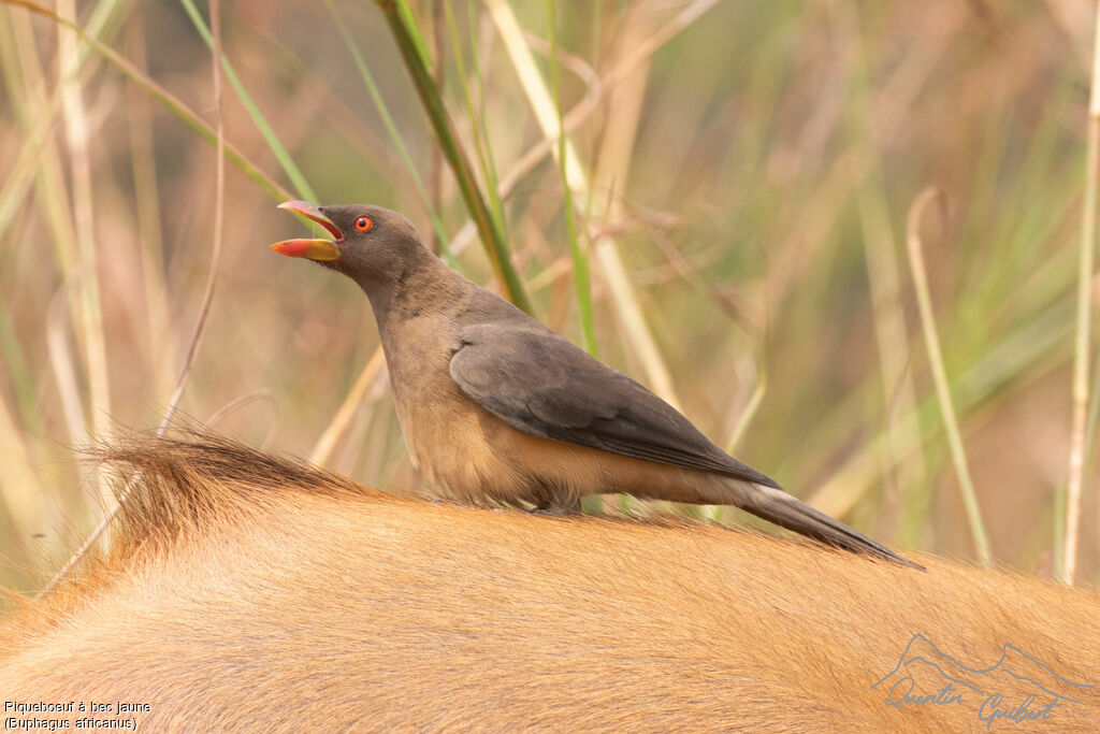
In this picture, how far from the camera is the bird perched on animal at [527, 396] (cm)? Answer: roughly 46.7 centimeters
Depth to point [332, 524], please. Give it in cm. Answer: roughly 40.7 centimeters
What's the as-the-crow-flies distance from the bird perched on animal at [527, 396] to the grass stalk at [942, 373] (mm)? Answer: roughly 184 millimeters
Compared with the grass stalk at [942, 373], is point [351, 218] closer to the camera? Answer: yep
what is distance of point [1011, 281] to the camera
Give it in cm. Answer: roughly 69.8 centimeters
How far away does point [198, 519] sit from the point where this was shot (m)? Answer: roughly 0.414 meters
